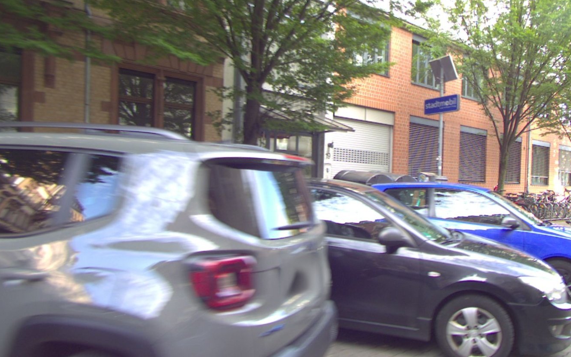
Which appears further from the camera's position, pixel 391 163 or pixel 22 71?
pixel 391 163

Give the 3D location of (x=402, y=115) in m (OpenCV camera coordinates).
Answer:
(4.67, -2.39, 16.68)

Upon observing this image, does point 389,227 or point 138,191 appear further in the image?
point 389,227

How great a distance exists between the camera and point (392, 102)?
1634 centimetres

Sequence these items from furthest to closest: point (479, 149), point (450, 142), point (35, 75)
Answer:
point (479, 149)
point (450, 142)
point (35, 75)

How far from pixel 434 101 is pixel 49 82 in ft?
26.9

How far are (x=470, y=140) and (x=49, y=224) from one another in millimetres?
22526

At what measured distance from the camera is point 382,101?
1602 centimetres

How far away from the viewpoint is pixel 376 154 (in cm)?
1616

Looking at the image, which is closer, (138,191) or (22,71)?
(138,191)

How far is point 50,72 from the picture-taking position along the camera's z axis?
982cm

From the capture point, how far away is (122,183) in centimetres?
197

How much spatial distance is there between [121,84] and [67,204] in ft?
40.2

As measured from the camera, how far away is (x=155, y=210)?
1924 millimetres

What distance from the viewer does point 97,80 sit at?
415 inches

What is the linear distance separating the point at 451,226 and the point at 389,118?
12.1m

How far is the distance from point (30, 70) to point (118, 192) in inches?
367

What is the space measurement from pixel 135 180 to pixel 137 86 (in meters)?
12.4

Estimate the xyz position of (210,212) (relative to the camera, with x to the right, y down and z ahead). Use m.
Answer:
(-0.33, 0.15, 1.97)

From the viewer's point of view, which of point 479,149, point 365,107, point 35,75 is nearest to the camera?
point 35,75

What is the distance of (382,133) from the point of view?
53.6 ft

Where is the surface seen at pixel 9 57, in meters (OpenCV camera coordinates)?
(-3.26, -1.38, 5.46)

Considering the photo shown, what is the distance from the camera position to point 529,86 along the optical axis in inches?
583
